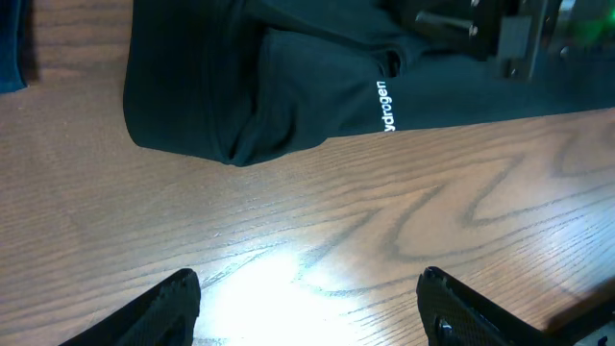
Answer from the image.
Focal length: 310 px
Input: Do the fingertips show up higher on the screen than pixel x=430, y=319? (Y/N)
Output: Y
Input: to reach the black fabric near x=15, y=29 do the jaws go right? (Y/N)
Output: N
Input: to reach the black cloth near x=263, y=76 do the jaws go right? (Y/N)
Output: N
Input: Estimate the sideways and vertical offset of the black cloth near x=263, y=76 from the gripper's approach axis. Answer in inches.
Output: left 1.5 inches; up 1.2 inches
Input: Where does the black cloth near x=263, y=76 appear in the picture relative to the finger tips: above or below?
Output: above
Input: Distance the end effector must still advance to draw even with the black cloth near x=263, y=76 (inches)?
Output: 7.9 inches
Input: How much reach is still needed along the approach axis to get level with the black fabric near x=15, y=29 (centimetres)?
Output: 16.4 centimetres
